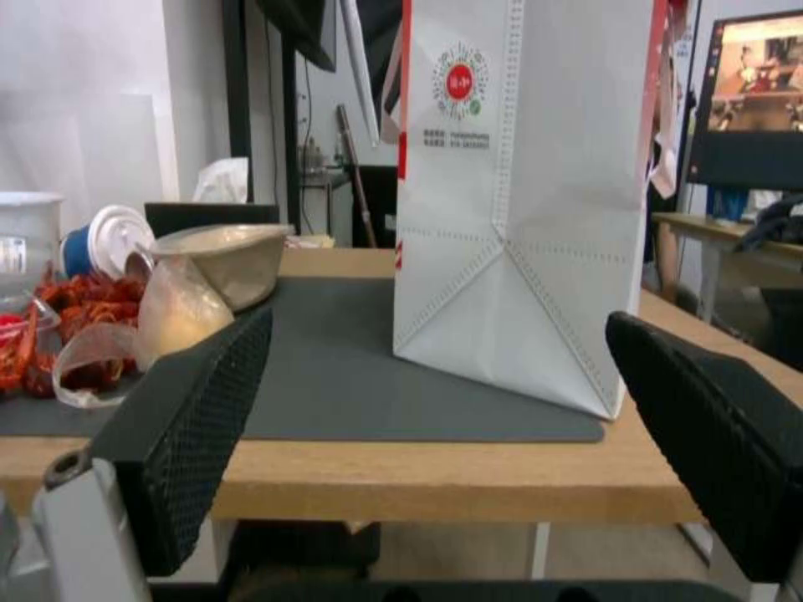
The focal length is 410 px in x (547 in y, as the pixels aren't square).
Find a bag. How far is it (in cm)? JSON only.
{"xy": [527, 200], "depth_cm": 30.6}
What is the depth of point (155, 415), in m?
0.076
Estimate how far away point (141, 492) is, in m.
0.068
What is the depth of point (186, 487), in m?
0.077
